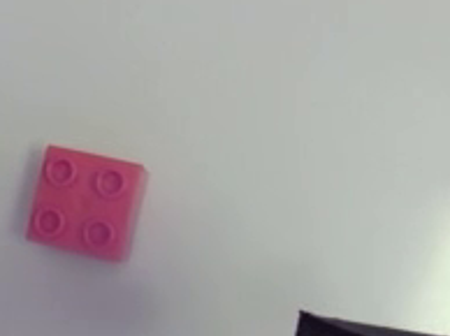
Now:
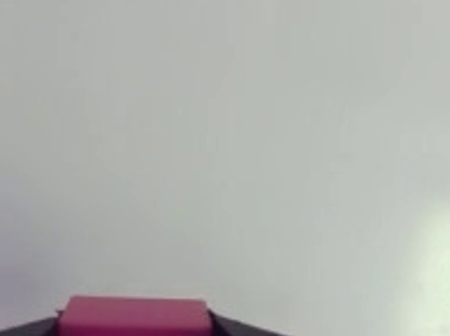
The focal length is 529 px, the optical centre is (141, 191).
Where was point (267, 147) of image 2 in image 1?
out of view
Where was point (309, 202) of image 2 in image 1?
out of view
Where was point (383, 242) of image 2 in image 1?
[397, 10]
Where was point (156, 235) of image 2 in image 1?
out of view
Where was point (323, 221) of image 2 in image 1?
out of view
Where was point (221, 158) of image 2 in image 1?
out of view
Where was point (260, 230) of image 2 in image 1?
out of view
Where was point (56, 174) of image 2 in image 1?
out of view
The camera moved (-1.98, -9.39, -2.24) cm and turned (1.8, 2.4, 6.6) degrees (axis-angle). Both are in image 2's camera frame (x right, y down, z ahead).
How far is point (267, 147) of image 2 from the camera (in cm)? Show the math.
Match in image 1: out of view, so can't triangulate
Estimated depth ≈ 21.1 cm
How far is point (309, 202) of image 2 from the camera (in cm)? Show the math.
Match in image 1: out of view, so can't triangulate
Estimated depth ≈ 20.7 cm
